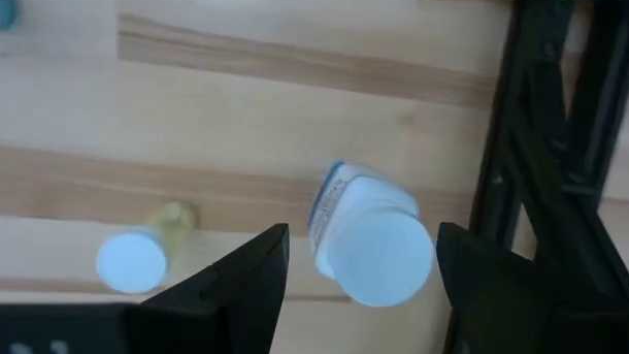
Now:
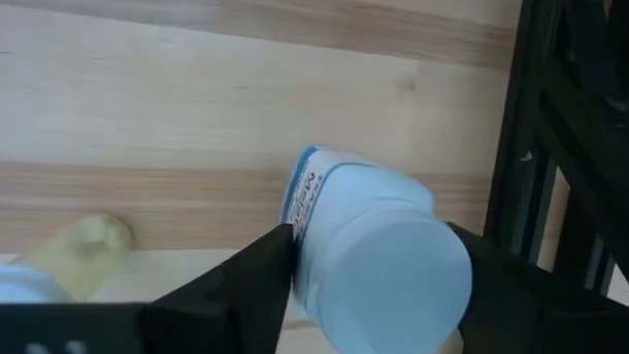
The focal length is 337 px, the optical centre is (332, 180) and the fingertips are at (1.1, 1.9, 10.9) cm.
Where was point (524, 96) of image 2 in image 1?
[499, 132]
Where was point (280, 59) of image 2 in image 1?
[312, 98]
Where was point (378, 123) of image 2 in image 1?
[383, 147]
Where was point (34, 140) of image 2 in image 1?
[138, 148]
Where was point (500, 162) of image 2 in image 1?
[481, 183]
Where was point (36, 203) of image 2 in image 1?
[137, 191]
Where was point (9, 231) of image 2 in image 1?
[119, 209]
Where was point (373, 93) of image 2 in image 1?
[379, 125]
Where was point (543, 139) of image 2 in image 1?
[509, 167]
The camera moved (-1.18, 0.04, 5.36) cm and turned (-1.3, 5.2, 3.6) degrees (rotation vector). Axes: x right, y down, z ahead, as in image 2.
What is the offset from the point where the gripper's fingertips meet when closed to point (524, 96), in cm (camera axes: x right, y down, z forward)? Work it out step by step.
Match in image 1: (499, 132)
Lens distortion: small
Corrected for the turn = (499, 132) rotated by (1.3, -5.2, -3.6) degrees = (460, 117)
Parallax in x = 460 - 524 = -64 px
Pixels from centre = 460 - 332 = 128 px
Depth = (focal length · move right - pixels from centre · move ahead) / parallax = (337 · (-1.18) - 128 · 5.36) / (-64) = (-397.66 - 686.08) / (-64) = -1083.74 / (-64) = 16.9 cm
Right of the camera = (x - centre x) · depth / focal length = (524 - 332) · 16.9 / 337 = 9.6 cm
Down from the camera = (y - centre y) · depth / focal length = (96 - 180) · 16.9 / 337 = -4.2 cm
From the fingertips = (right, down, depth) - fingertips = (9.6, -4.2, 16.9) - (1.1, 1.9, 10.9) = (8.5, -6.1, 6.0) cm
Between the fingers? no
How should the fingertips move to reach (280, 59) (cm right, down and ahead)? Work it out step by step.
Match in image 1: (312, 98)
Lens distortion: small
Corrected for the turn = (312, 98) rotated by (1.3, -5.2, -3.6) degrees = (275, 91)
Parallax in y = 91 - 59 = 32 px
Pixels from centre = 91 - 180 = -89 px
Depth = (focal length · move down - pixels from centre · move ahead) / parallax = (337 · 0.04 - (-89) · 5.36) / 32 = (13.48 - (-477.04)) / 32 = 490.52 / 32 = 15.3 cm
Right of the camera = (x - centre x) · depth / focal length = (280 - 332) · 15.3 / 337 = -2.4 cm
Down from the camera = (y - centre y) · depth / focal length = (59 - 180) · 15.3 / 337 = -5.5 cm
From the fingertips = (right, down, depth) - fingertips = (-2.4, -5.5, 15.3) - (1.1, 1.9, 10.9) = (-3.5, -7.4, 4.4) cm
Between the fingers? no
